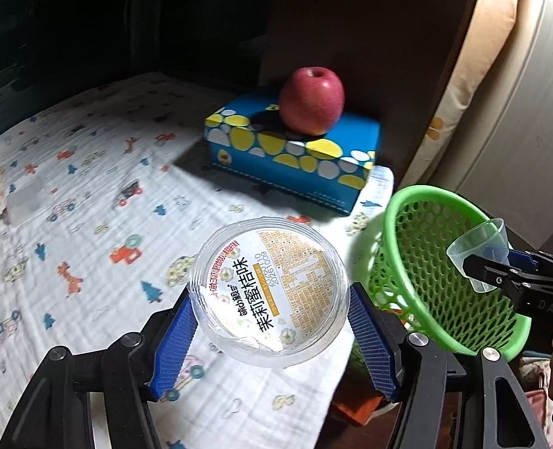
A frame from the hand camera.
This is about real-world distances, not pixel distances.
est. distance the point at <201, 213> to the point at <332, 155>: 17.4 centimeters
camera depth of the point at <167, 406>: 18.0 centimeters
closer one (the point at <332, 155>, the point at <270, 36>): The point at <332, 155>
the point at <412, 377> depth (from camera): 6.4 centimeters
viewer distance to the point at <201, 213>: 33.1 centimeters
the point at <412, 377> distance from the point at <270, 36>: 48.7 centimeters
